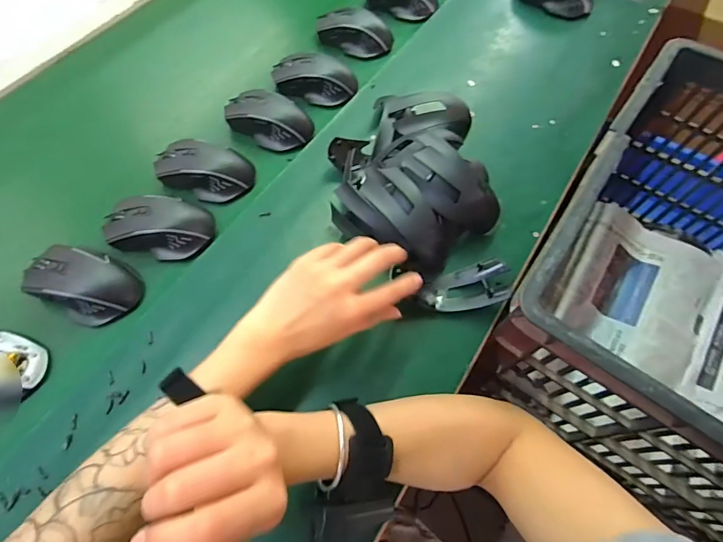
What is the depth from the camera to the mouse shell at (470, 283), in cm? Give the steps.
Opposite edges: (419, 299), (509, 269)
Real size across the line of sight ≈ 9.7 cm
Size in pixels = √((509 - 419)² + (299 - 269)²) = 95 px
Focal length ≈ 420 px
Distance = focal length × real size / size in pixels = 420 × 9.7 / 95 = 42.9 cm
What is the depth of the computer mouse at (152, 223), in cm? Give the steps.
Opposite edges: (106, 216), (211, 242)
Real size across the line of sight ≈ 11.9 cm
Size in pixels = √((211 - 106)² + (242 - 216)²) = 108 px
Distance = focal length × real size / size in pixels = 420 × 11.9 / 108 = 46.3 cm
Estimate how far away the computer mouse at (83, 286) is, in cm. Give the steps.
Opposite edges: (38, 255), (134, 310)
Real size across the line of sight ≈ 11.3 cm
Size in pixels = √((134 - 38)² + (310 - 255)²) = 111 px
Distance = focal length × real size / size in pixels = 420 × 11.3 / 111 = 42.8 cm
